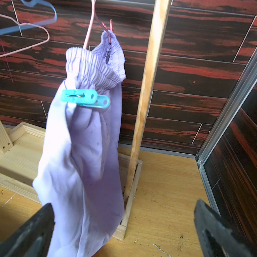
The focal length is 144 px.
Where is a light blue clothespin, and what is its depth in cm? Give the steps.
Pixel: (85, 99)
Edges: (61, 95), (110, 100)
Size in the image = √((110 − 61)² + (100 − 95)²) = 49 px
Real size ≈ 5.2 cm
Distance from the camera = focal length × real size ÷ size in the image = 144 × 5.2 ÷ 49 = 15.3 cm
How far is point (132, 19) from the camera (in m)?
0.41
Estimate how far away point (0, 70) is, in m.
0.57
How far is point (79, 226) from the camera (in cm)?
15.8
